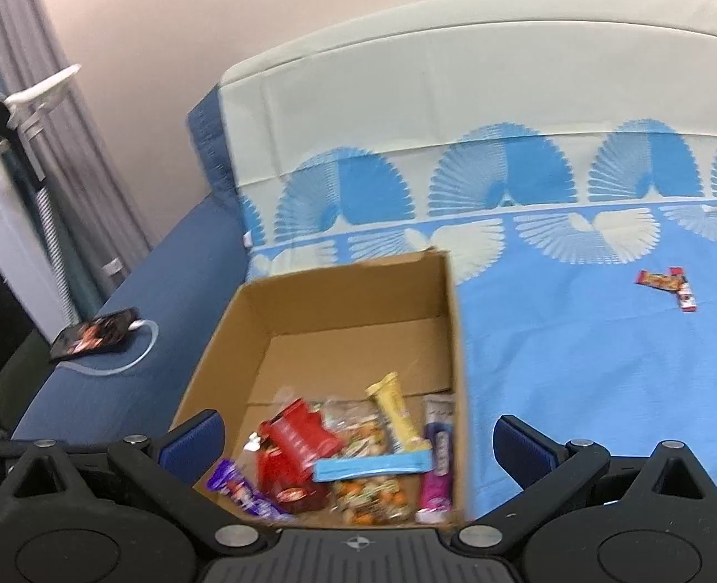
Tell me if the blue sheet at x=586, y=379 is farther away than the cardboard box at x=455, y=346.
=> Yes
In this picture, how far from the camera is the surface at x=556, y=276, in inches?
=> About 22.9 inches
From the blue sheet at x=586, y=379, how far is the surface at x=635, y=318, in inches?
=> About 5.2 inches
